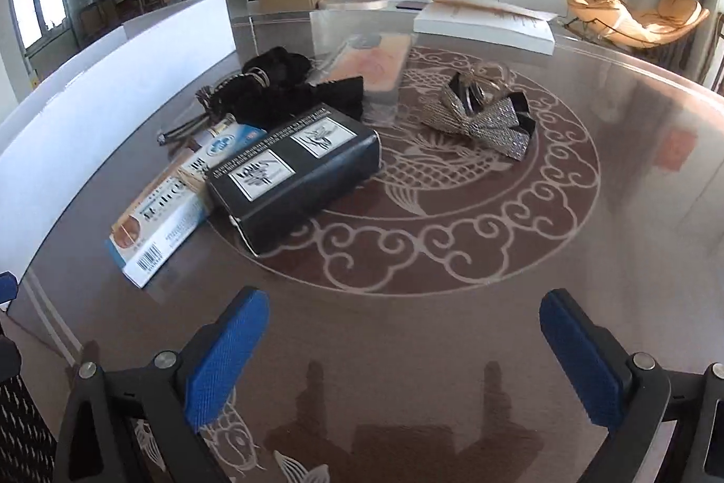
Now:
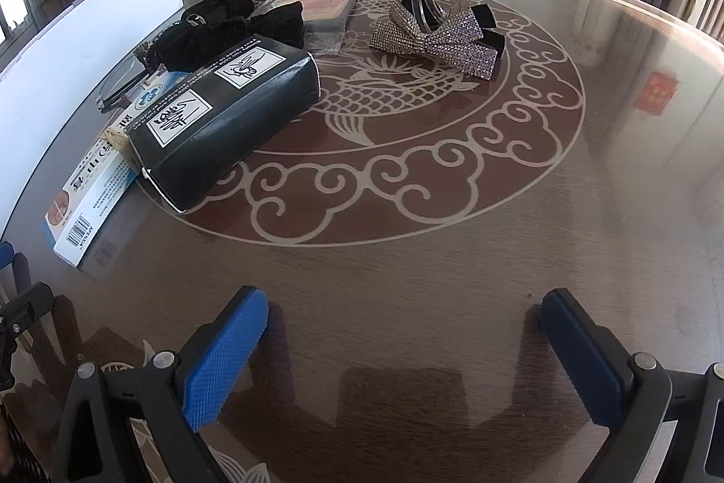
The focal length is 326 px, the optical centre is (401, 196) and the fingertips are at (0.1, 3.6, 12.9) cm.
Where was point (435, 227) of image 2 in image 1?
[475, 286]
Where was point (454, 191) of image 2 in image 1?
[490, 258]
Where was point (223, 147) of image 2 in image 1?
[299, 205]
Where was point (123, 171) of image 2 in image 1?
[196, 211]
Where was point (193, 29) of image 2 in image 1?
[259, 85]
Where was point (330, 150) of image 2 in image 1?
[390, 216]
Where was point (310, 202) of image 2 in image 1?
[375, 260]
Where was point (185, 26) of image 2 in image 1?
[250, 79]
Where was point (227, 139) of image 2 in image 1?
[303, 199]
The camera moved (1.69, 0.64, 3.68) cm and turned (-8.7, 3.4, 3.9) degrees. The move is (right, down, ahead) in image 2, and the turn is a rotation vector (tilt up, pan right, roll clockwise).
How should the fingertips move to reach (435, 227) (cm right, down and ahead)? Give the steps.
In image 1: (475, 286)
Lens distortion: too large to triangulate
Depth ≈ 13.2 cm
Right of the camera = (x − centre x) × depth / focal length = (435 − 401) × 13.2 / 326 = 1.4 cm
Down from the camera = (y − centre y) × depth / focal length = (227 − 196) × 13.2 / 326 = 1.3 cm
From the fingertips = (right, down, depth) − fingertips = (1.4, 1.3, 13.2) − (0.1, 3.6, 12.9) = (1.3, -2.3, 0.3) cm
Is that point where the fingertips would close? no
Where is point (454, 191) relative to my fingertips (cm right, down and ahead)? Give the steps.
In image 1: (490, 258)
Lens distortion: too large to triangulate
Depth ≈ 14.2 cm
Right of the camera = (x − centre x) × depth / focal length = (454 − 401) × 14.2 / 326 = 2.3 cm
Down from the camera = (y − centre y) × depth / focal length = (191 − 196) × 14.2 / 326 = -0.2 cm
From the fingertips = (right, down, depth) − fingertips = (2.3, -0.2, 14.2) − (0.1, 3.6, 12.9) = (2.2, -3.8, 1.3) cm
Is that point where the fingertips would close? no
